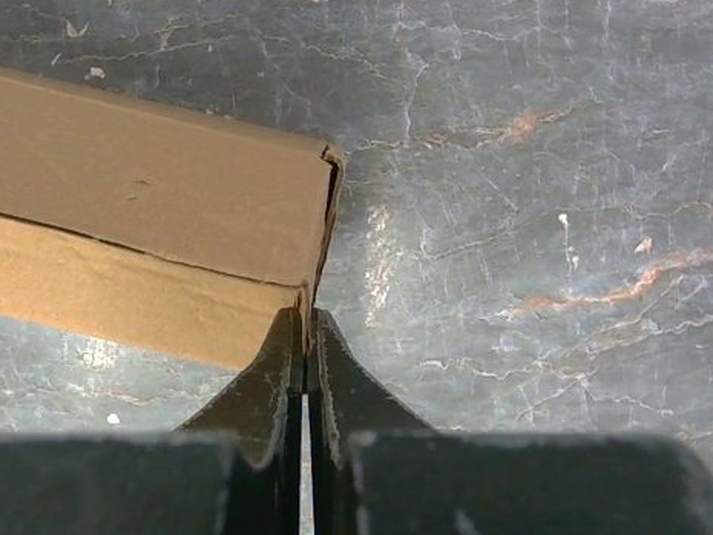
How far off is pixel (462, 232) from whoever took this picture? The camera is 33.8 centimeters from pixel (462, 232).
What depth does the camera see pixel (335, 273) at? Its depth is about 34.0 centimeters.
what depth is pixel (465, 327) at Roughly 35.1 centimeters.
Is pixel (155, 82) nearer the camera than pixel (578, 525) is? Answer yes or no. No.
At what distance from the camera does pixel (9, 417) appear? It's 35.5 centimeters away.
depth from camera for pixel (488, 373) 35.8 centimeters or so.
